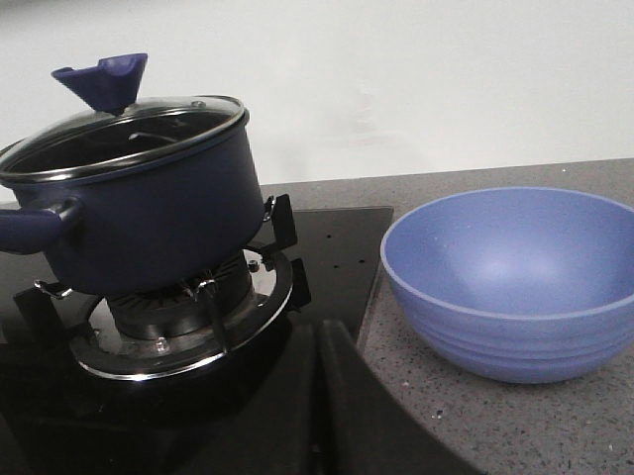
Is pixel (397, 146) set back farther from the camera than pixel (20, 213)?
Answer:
Yep
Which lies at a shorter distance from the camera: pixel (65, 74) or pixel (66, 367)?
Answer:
pixel (65, 74)
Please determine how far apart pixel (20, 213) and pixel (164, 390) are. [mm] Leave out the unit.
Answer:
139
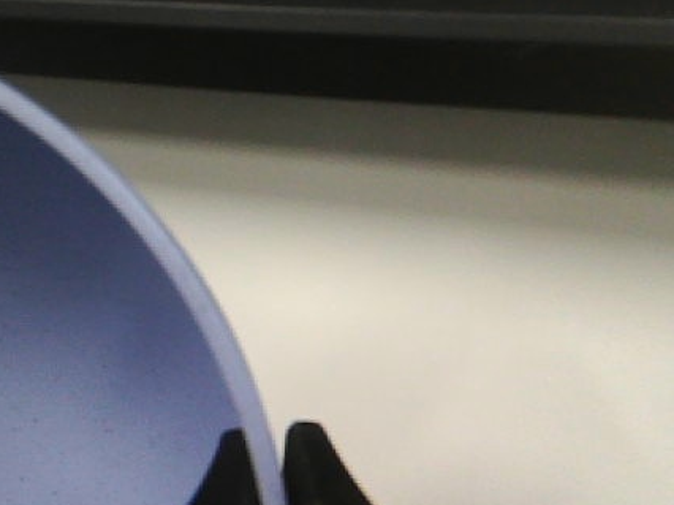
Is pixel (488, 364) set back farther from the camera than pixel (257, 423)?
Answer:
Yep
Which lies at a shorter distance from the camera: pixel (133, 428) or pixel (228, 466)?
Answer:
pixel (228, 466)
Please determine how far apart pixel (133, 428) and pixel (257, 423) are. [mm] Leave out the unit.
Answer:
44
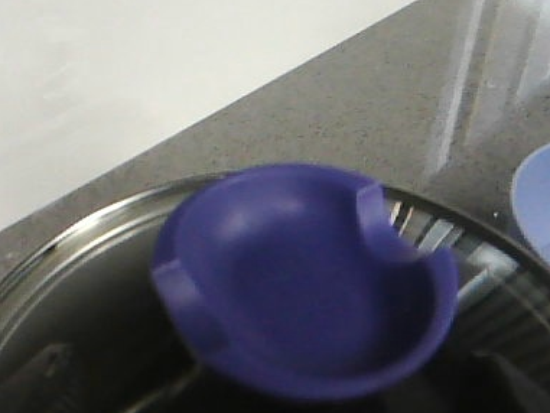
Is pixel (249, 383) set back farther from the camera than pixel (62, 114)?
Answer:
Nope
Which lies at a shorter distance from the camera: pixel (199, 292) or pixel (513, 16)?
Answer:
pixel (199, 292)
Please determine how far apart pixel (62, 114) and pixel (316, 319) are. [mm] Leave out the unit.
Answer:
313
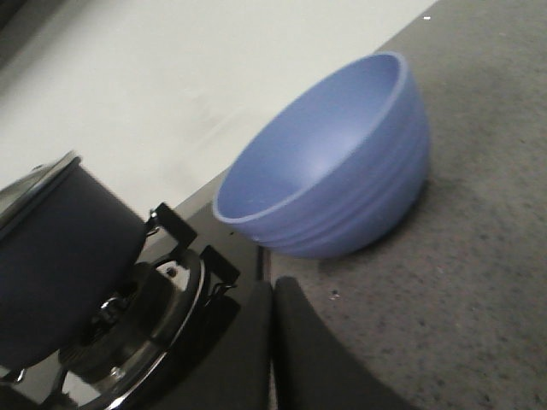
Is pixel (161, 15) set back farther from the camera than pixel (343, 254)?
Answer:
Yep
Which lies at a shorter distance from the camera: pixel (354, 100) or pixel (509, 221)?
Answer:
pixel (509, 221)
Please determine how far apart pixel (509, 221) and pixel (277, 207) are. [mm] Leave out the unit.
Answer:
112
